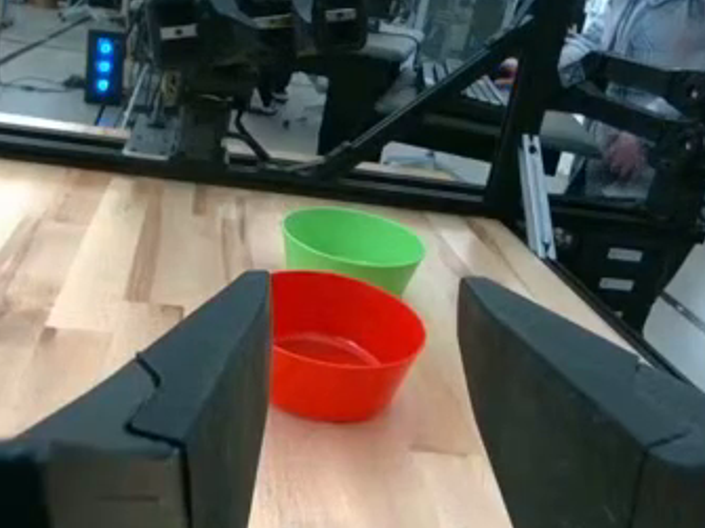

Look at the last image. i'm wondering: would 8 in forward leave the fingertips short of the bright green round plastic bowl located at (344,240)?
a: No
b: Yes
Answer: b
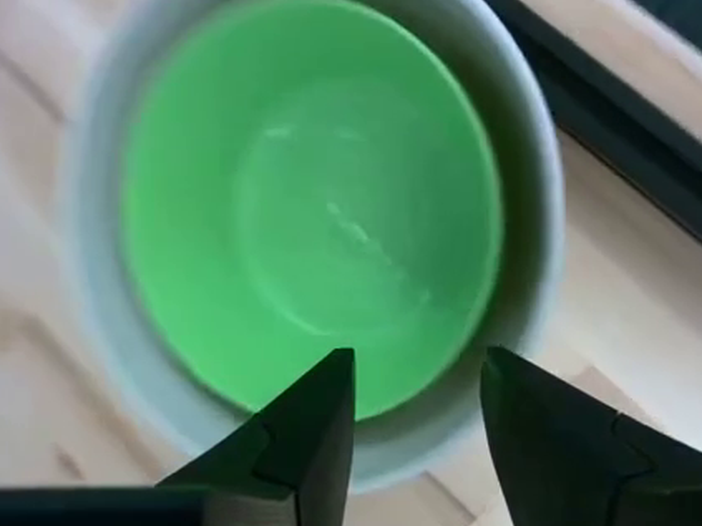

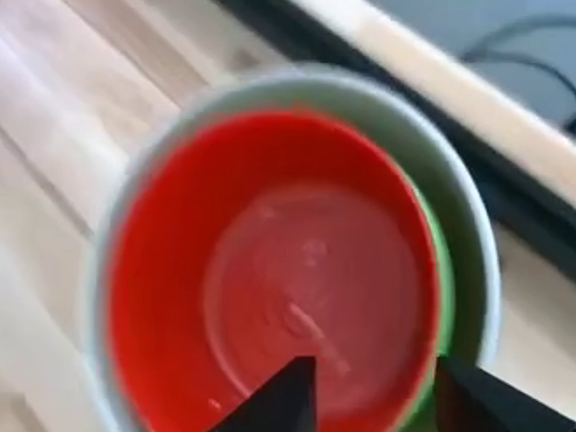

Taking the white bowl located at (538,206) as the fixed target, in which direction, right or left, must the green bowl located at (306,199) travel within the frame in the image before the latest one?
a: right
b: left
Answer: a
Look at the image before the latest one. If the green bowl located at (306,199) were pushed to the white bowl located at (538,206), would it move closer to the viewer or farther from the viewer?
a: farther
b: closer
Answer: b
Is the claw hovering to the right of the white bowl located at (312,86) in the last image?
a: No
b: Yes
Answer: b
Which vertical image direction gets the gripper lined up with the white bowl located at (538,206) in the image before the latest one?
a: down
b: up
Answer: b
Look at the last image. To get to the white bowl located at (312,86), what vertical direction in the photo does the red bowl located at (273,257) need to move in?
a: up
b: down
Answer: a
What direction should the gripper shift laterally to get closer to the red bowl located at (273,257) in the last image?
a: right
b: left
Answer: b
